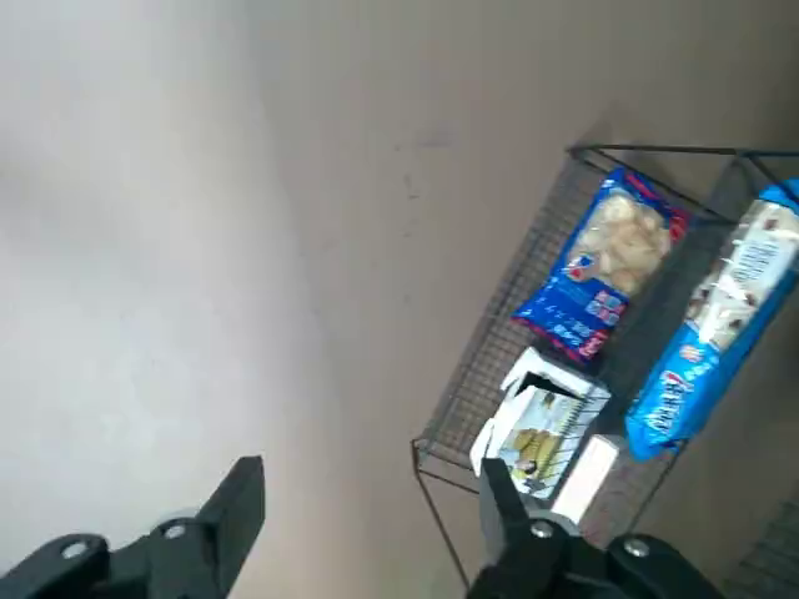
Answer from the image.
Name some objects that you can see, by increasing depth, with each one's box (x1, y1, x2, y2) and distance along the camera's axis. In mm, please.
- blue cookie package: [625, 186, 799, 459], 360 mm
- blue cookie package: [513, 167, 688, 363], 510 mm
- white cardboard box: [469, 348, 618, 522], 534 mm
- black wire basket: [412, 145, 799, 583], 542 mm

